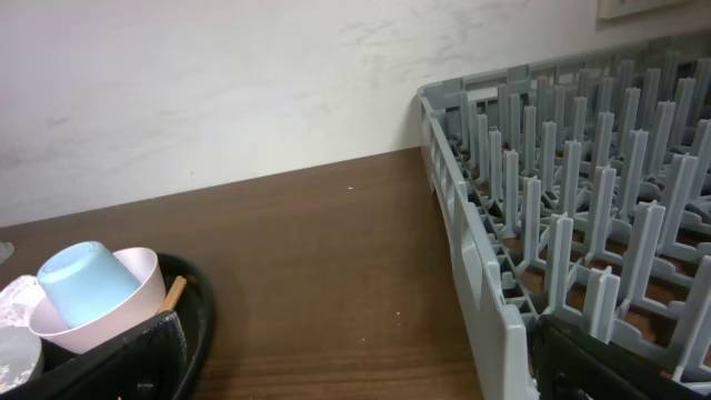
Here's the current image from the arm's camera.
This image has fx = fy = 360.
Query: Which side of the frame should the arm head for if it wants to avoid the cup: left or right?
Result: right
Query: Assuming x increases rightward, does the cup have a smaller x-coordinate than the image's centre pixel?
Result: yes
